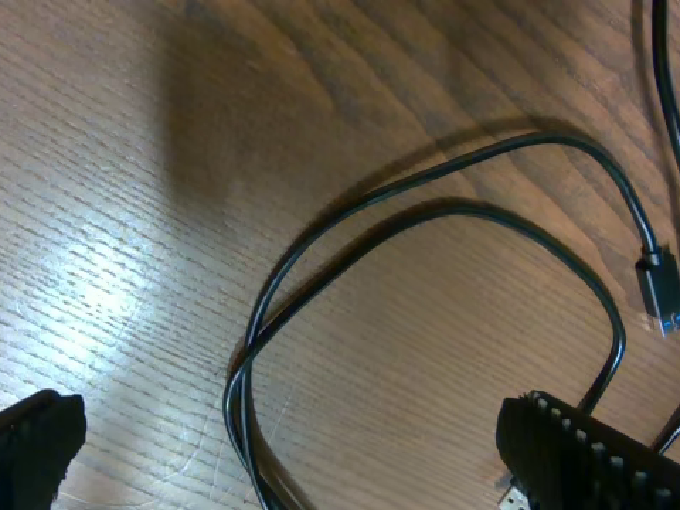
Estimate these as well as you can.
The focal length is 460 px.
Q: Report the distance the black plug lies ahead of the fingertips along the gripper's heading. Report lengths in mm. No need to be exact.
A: 108 millimeters
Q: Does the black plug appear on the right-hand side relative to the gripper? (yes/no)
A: yes
